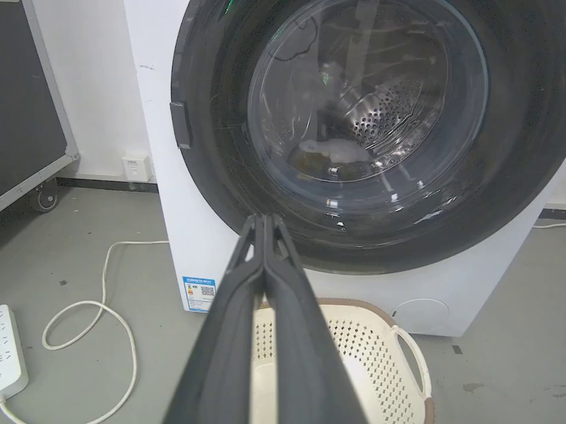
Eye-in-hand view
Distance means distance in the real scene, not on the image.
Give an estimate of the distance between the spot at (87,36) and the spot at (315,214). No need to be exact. 93 centimeters
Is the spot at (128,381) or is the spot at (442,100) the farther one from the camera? the spot at (128,381)
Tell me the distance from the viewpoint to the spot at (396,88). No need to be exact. 40 centimeters
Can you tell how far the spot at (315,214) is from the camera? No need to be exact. 46 centimeters
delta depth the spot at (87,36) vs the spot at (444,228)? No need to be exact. 40 centimeters
